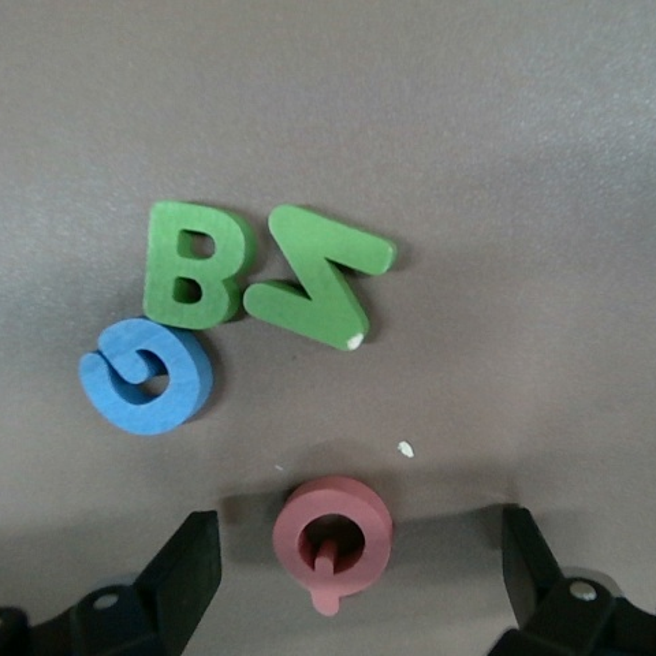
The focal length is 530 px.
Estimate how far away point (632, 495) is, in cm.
14.4
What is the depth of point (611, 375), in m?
0.138
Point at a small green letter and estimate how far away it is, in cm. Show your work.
Position in the image: (190, 293)
Opposite edges: (189, 329), (206, 207)
Size in pixels = sqrt((206 - 189)**2 + (329 - 207)**2) = 123 px
True size ~ 3.1 cm
Distance = focal length * true size / size in pixels = 530 * 3.1 / 123 = 13.4 cm
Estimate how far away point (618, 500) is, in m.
0.145
